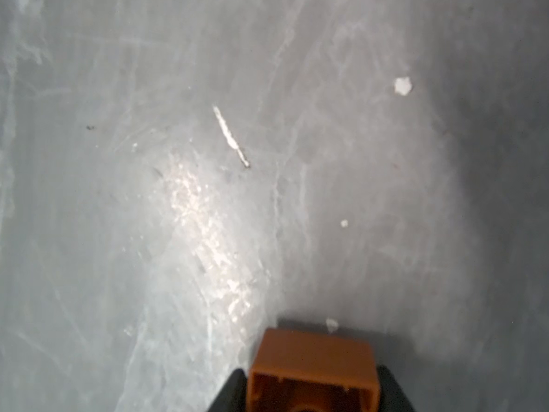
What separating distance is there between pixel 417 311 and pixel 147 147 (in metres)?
0.094

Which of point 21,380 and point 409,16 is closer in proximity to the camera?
point 409,16

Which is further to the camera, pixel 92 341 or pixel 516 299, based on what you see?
pixel 92 341

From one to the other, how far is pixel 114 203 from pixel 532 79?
125 millimetres

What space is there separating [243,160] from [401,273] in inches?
2.23

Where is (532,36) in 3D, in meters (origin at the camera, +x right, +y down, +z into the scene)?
(0.070, -0.042, 0.079)

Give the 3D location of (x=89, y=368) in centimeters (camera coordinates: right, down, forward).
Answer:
(-6.1, 5.0, 10.9)

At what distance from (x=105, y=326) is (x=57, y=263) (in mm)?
24

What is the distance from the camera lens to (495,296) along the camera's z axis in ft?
0.288

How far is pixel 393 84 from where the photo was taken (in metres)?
0.086

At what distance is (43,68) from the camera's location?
0.099 meters

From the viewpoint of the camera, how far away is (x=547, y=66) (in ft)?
0.261

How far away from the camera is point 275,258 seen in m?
0.096

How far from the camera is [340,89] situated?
8.8 cm

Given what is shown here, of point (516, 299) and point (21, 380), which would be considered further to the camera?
point (21, 380)

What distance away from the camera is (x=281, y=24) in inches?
3.47

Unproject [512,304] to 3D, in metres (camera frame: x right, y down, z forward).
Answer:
(0.071, 0.027, 0.087)

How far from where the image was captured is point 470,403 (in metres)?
0.092

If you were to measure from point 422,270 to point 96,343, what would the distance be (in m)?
0.107

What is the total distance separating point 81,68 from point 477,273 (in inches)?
5.12

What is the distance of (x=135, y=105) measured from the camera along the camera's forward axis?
9.6 centimetres
